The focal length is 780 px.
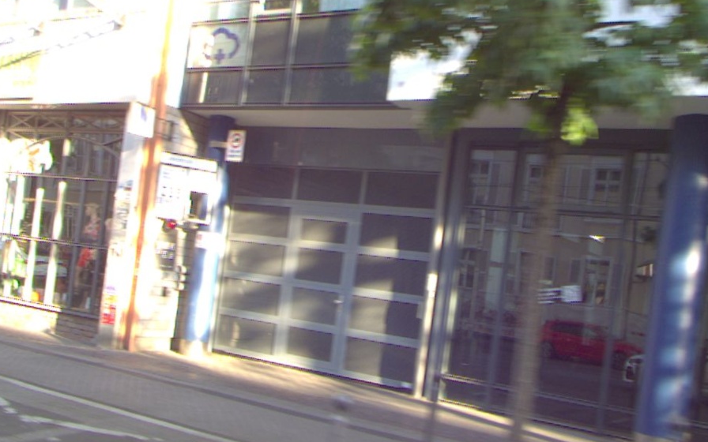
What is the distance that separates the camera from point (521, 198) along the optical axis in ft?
33.1

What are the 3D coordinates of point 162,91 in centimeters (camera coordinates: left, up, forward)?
(285, 184, 1163)

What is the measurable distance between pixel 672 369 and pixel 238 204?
698cm

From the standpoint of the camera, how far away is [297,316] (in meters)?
11.7

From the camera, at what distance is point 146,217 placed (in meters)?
11.5

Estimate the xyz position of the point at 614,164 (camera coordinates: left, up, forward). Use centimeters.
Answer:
(-315, 65, 963)

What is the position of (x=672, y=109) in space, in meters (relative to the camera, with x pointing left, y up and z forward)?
(-1.60, 0.53, 4.03)

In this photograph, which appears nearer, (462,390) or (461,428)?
(461,428)

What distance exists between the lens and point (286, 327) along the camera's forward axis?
1182cm

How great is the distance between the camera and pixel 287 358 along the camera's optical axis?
38.5 feet

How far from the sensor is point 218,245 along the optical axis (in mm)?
11951

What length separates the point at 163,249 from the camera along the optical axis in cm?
1176

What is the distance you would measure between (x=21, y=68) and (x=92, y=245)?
302cm

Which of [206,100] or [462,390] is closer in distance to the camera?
[462,390]

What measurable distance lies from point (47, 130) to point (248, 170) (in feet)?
11.4

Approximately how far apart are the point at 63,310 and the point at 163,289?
2049 millimetres

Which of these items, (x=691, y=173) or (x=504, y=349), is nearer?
(x=691, y=173)

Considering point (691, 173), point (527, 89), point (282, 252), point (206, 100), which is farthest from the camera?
point (282, 252)

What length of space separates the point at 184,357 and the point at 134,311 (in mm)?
1000

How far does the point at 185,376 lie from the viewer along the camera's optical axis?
10059 millimetres

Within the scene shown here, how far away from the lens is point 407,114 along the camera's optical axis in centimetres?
1025

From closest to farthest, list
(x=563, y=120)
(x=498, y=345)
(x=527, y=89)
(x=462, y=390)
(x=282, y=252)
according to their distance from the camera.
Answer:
(x=527, y=89), (x=563, y=120), (x=498, y=345), (x=462, y=390), (x=282, y=252)

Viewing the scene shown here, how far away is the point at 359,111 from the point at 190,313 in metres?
3.98
